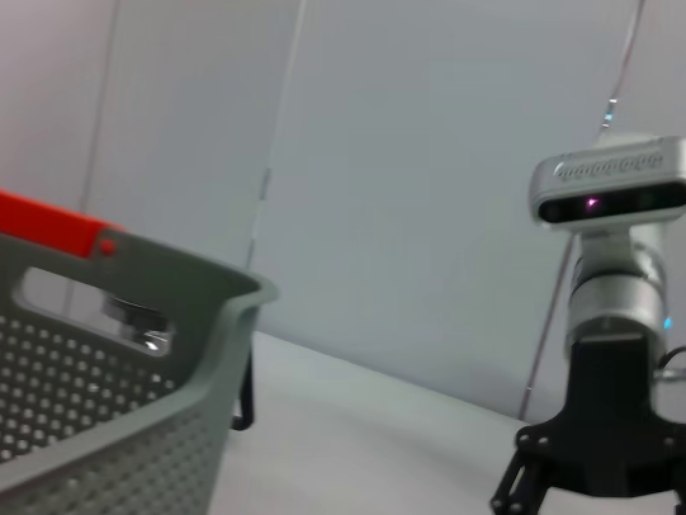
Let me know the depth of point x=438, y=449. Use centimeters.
75 cm
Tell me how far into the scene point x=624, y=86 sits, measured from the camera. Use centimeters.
86 cm
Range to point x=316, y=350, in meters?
1.00 m
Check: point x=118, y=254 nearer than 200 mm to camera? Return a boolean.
false
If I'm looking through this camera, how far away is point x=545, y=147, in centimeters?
89 cm
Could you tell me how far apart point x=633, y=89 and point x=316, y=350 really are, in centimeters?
49 cm
